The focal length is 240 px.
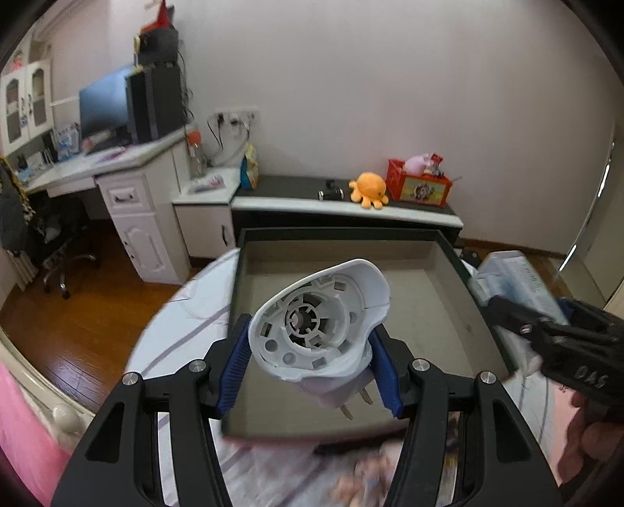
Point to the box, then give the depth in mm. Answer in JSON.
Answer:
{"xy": [448, 332], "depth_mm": 251}

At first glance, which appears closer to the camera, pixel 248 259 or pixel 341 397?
pixel 341 397

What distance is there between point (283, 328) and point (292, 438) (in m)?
0.099

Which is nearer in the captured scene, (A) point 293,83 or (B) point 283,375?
(B) point 283,375

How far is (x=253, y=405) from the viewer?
0.608ft

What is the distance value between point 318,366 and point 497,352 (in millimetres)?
234

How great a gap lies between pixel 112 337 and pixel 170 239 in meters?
0.614

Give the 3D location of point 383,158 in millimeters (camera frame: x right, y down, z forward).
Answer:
(441, -556, 1238)

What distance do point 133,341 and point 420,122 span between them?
1.885 metres

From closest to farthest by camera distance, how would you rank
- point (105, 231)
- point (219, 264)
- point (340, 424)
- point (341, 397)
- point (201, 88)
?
point (341, 397) < point (340, 424) < point (219, 264) < point (201, 88) < point (105, 231)

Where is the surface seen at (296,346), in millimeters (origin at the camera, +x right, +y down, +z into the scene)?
(-4, 37, 94)

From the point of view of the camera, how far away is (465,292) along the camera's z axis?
0.255m

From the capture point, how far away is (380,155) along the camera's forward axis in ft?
4.021

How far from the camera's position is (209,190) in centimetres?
107.1

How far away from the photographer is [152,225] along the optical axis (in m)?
0.909

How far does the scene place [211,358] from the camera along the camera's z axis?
3.07 inches

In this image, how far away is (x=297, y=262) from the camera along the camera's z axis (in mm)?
321

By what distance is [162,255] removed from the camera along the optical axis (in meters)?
1.033
